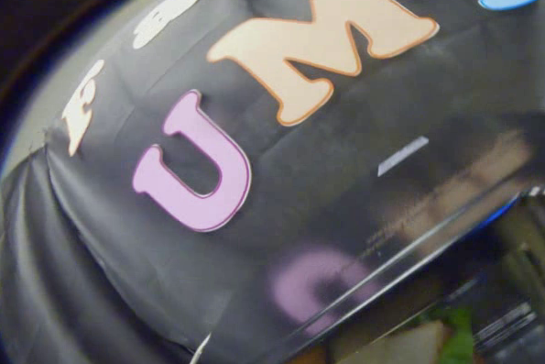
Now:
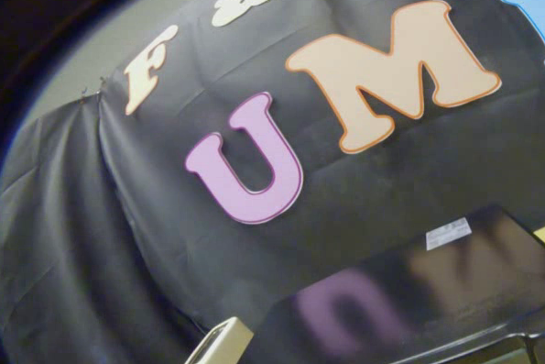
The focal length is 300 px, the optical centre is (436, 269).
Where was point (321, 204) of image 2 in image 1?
[275, 190]
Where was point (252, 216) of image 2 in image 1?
[210, 222]
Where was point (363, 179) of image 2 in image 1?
[314, 151]
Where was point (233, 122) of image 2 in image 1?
[167, 129]
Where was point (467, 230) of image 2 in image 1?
[423, 143]
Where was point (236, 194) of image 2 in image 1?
[188, 203]
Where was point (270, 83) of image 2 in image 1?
[196, 80]
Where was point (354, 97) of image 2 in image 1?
[284, 70]
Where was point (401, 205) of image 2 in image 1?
[362, 170]
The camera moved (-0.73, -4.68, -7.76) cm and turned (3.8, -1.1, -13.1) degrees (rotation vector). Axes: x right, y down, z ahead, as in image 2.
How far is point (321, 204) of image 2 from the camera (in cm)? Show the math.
Same point in image 1: (275, 190)
Lens distortion: too large to triangulate
Estimated depth ≈ 59.2 cm
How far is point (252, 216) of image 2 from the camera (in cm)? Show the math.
Same point in image 1: (210, 222)
Lens distortion: too large to triangulate
Estimated depth ≈ 59.1 cm
